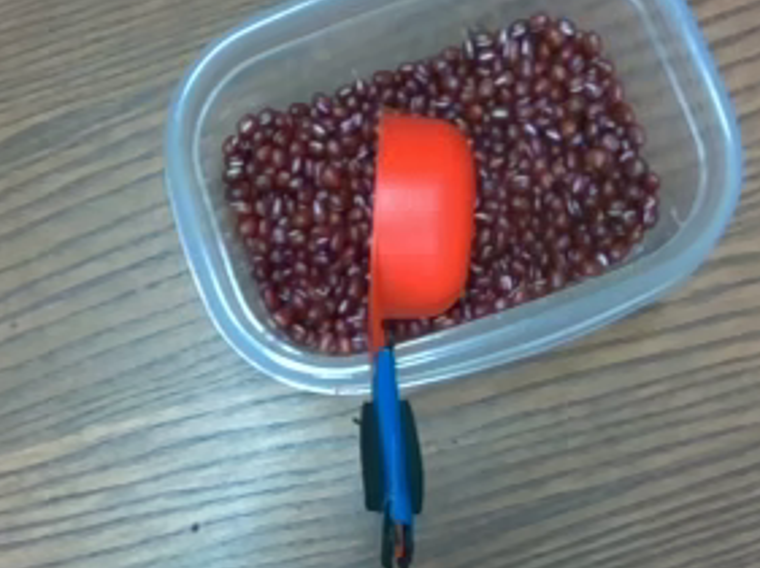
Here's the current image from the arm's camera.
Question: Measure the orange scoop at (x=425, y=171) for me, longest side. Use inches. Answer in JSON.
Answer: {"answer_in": 2}

